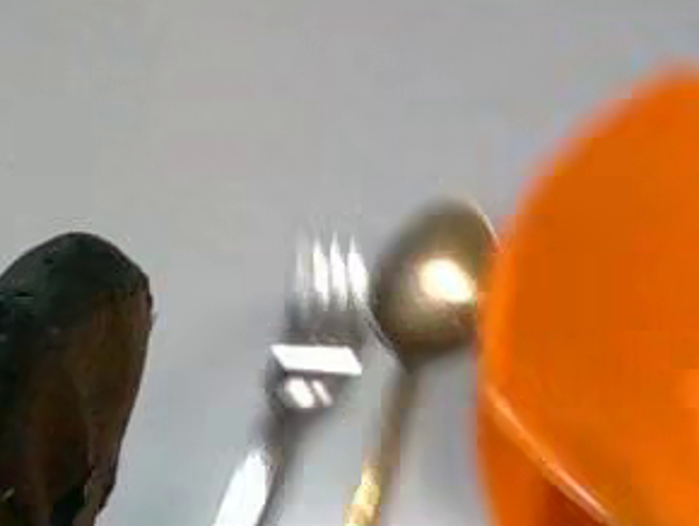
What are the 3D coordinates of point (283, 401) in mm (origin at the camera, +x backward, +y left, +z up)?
(-285, 18, -39)

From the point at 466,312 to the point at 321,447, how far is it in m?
0.055

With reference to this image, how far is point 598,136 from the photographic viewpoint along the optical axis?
0.249 meters

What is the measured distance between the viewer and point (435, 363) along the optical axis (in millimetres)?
283

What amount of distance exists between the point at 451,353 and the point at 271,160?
5.96 inches

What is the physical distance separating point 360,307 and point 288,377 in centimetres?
3.6

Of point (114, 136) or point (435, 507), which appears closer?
point (435, 507)

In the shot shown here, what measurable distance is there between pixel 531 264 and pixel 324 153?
0.628ft

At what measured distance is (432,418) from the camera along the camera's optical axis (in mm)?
268

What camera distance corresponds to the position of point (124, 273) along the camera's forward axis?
100 mm

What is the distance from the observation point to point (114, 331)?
3.76 inches

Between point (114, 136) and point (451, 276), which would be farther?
point (114, 136)

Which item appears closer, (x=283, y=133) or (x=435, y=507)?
(x=435, y=507)

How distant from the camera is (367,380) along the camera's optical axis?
28.6cm

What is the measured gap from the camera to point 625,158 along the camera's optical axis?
251 millimetres

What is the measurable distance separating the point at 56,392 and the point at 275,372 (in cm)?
21.6

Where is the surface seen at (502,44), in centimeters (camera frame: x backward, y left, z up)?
(-46.3, -7.4, 10.5)

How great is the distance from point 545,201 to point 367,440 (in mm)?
82

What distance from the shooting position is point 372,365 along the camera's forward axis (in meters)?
0.290

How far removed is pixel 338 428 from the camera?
0.895 ft

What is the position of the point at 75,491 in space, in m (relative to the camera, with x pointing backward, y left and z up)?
(-0.084, 0.022, -0.019)
